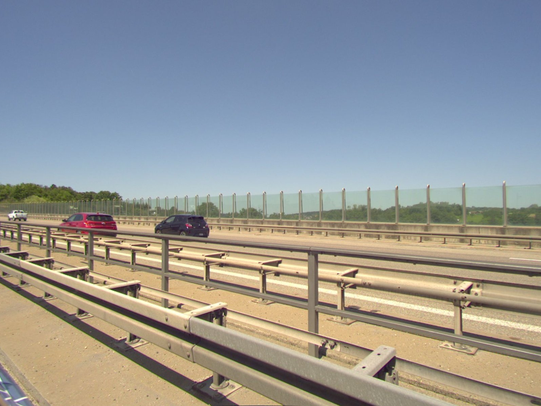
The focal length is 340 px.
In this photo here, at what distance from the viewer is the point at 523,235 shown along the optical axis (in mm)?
18560

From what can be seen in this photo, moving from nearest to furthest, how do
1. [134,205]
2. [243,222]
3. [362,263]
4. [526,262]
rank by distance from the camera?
[362,263]
[526,262]
[243,222]
[134,205]

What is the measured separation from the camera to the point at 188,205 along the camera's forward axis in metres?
38.4

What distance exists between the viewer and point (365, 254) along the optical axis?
14.1m

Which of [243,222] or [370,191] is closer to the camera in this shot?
[370,191]

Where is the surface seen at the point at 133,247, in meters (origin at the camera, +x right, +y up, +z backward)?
(-3.41, -1.08, -8.25)

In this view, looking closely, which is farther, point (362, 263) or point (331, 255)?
point (331, 255)

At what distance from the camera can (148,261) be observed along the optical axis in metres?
10.1

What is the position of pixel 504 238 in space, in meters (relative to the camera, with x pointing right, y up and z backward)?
(12.33, -1.83, -18.20)

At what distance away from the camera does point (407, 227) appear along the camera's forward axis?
22471 millimetres

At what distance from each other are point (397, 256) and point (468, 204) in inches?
385

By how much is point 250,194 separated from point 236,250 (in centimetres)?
1725

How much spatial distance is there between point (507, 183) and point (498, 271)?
11.6 meters

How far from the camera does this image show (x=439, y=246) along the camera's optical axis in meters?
19.6

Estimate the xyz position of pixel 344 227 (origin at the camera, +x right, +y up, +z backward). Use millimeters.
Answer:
(5501, -1811, -25370)

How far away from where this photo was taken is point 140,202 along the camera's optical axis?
1760 inches

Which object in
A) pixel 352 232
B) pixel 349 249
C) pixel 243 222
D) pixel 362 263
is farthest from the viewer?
pixel 243 222

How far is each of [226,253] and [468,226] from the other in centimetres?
1522

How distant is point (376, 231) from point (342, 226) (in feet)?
11.2

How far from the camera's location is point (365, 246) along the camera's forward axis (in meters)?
19.1

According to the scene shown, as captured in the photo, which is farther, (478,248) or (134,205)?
(134,205)

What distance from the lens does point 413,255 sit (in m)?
14.3

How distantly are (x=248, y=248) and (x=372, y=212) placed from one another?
1207cm
